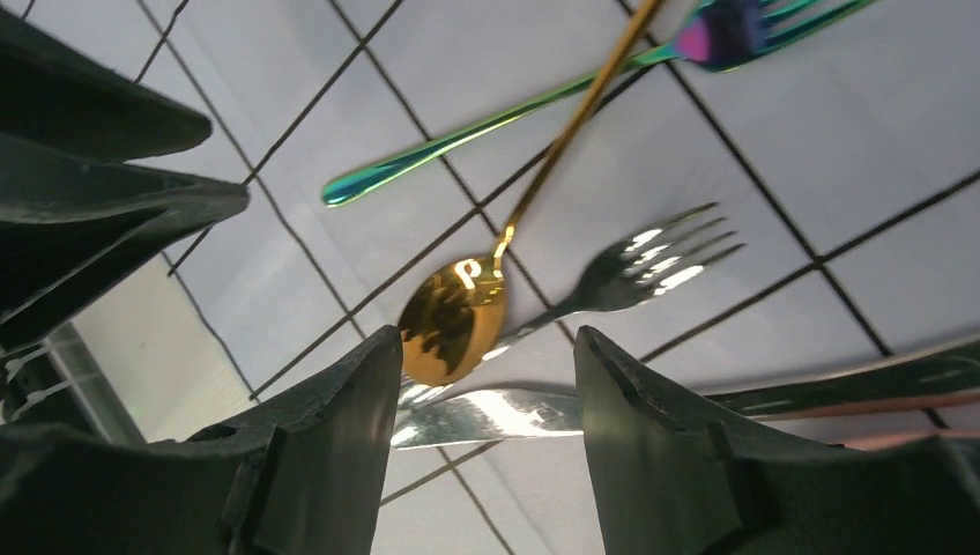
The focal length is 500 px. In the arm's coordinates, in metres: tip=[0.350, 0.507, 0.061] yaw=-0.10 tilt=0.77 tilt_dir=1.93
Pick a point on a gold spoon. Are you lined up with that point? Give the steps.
Gold spoon: at (451, 320)
Going straight down, the gripper lands at: (538, 297)
Offset right in the picture ≈ -0.027 m
Offset up in the picture ≈ -0.008 m
Picture right, in the arm's axes = (cos(yaw), sin(yaw)) = (cos(-0.10), sin(-0.10)) = (0.995, -0.100)
Picture up, in the arm's axes = (-sin(yaw), cos(yaw)) = (0.100, 0.995)
Move = offset right * picture right + offset up * picture up = -0.027 * (0.995, -0.100) + (-0.008) * (0.100, 0.995) = (-0.028, -0.005) m
Target = tip + move = (0.350, 0.507) + (-0.028, -0.005) = (0.322, 0.502) m
Distance to move = sqrt((-0.028)^2 + (-0.005)^2) = 0.028 m
Lined up (within 0.02 m)? 0.028 >= 0.02, so no
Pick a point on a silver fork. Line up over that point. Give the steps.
Silver fork: at (647, 263)
Going straight down, the gripper lands at: (538, 297)
Offset right in the picture ≈ 0.040 m
Offset up in the picture ≈ 0.016 m
Picture right, in the arm's axes = (cos(yaw), sin(yaw)) = (cos(-0.10), sin(-0.10)) = (0.995, -0.100)
Picture up, in the arm's axes = (-sin(yaw), cos(yaw)) = (0.100, 0.995)
Move = offset right * picture right + offset up * picture up = 0.040 * (0.995, -0.100) + 0.016 * (0.100, 0.995) = (0.041, 0.012) m
Target = tip + move = (0.350, 0.507) + (0.041, 0.012) = (0.391, 0.519) m
Distance to move = sqrt(0.041^2 + 0.012^2) = 0.043 m
Lined up already (within 0.02 m)? 0.043 >= 0.02, so no
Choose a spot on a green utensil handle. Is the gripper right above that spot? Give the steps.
Green utensil handle: at (358, 182)
Going straight down, the gripper lands at: (538, 297)
Offset right in the picture ≈ -0.079 m
Offset up in the picture ≈ 0.042 m
Picture right, in the arm's axes = (cos(yaw), sin(yaw)) = (cos(-0.10), sin(-0.10)) = (0.995, -0.100)
Picture up, in the arm's axes = (-sin(yaw), cos(yaw)) = (0.100, 0.995)
Move = offset right * picture right + offset up * picture up = -0.079 * (0.995, -0.100) + 0.042 * (0.100, 0.995) = (-0.074, 0.050) m
Target = tip + move = (0.350, 0.507) + (-0.074, 0.050) = (0.276, 0.557) m
Distance to move = sqrt((-0.074)^2 + 0.050^2) = 0.089 m
Lined up (within 0.02 m)? 0.089 >= 0.02, so no
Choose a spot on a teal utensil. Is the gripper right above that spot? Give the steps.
Teal utensil: at (736, 29)
Going straight down, the gripper lands at: (538, 297)
Offset right in the picture ≈ 0.061 m
Offset up in the picture ≈ 0.090 m
Picture right, in the arm's axes = (cos(yaw), sin(yaw)) = (cos(-0.10), sin(-0.10)) = (0.995, -0.100)
Picture up, in the arm's axes = (-sin(yaw), cos(yaw)) = (0.100, 0.995)
Move = offset right * picture right + offset up * picture up = 0.061 * (0.995, -0.100) + 0.090 * (0.100, 0.995) = (0.070, 0.083) m
Target = tip + move = (0.350, 0.507) + (0.070, 0.083) = (0.420, 0.590) m
Distance to move = sqrt(0.070^2 + 0.083^2) = 0.109 m
Lined up (within 0.02 m)? 0.109 >= 0.02, so no
